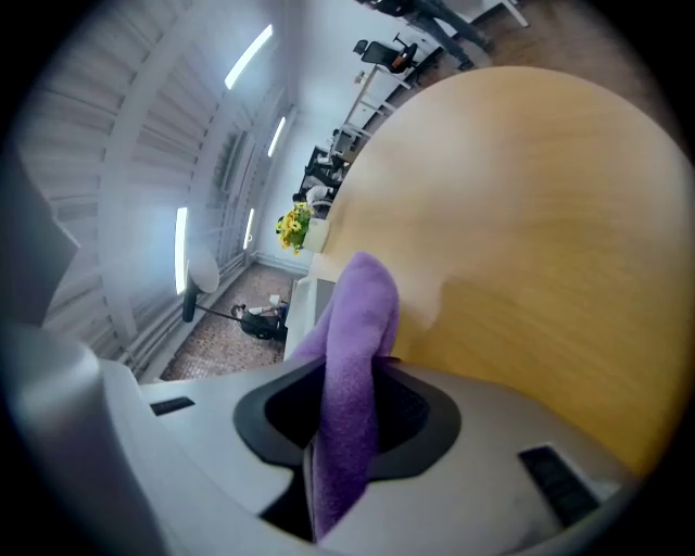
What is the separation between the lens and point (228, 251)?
4022 mm

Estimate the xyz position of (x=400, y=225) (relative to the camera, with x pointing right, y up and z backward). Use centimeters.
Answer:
(5.9, 5.7, -17.7)

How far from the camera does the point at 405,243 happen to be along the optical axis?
160 mm

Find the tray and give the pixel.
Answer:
(303, 300)

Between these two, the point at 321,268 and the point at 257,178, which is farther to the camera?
the point at 257,178

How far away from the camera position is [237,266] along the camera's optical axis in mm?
4555

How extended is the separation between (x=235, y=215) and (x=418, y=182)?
16.245ft

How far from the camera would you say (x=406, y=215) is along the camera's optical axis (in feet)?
0.56

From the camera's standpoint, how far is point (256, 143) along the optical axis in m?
3.11

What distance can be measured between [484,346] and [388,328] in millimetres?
60

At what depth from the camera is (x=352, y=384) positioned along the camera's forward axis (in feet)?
0.26

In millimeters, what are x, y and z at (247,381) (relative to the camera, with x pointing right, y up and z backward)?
(-44, -46, -56)

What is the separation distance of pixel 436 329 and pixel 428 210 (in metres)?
0.11

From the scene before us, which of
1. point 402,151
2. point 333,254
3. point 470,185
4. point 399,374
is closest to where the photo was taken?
point 399,374

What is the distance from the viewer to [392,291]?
0.11 m

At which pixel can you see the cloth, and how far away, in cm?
(358, 326), 9.8 cm

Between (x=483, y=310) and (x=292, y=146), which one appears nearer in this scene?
(x=483, y=310)

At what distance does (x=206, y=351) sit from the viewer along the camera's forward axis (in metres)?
2.01
